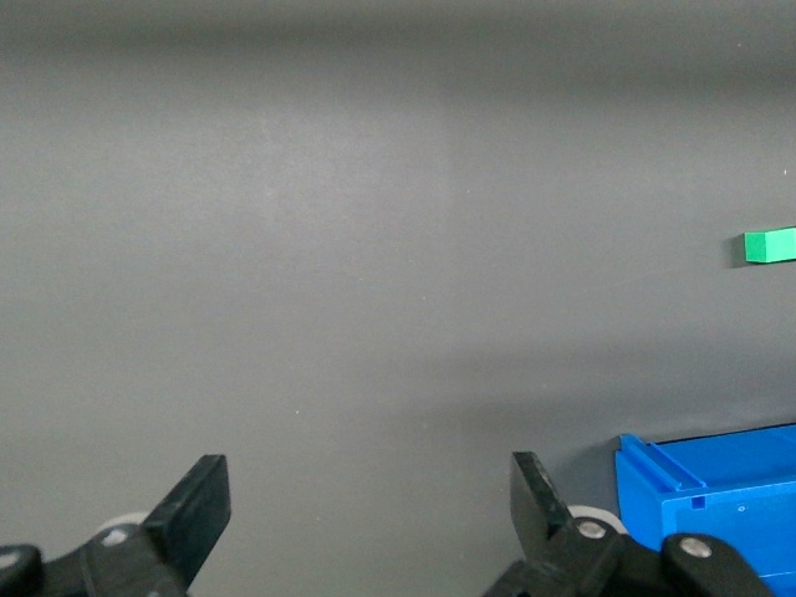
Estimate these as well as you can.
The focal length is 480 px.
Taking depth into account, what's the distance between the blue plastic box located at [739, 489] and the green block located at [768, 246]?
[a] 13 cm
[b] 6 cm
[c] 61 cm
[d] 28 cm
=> d
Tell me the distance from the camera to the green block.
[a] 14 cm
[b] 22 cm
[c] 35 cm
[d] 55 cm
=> d
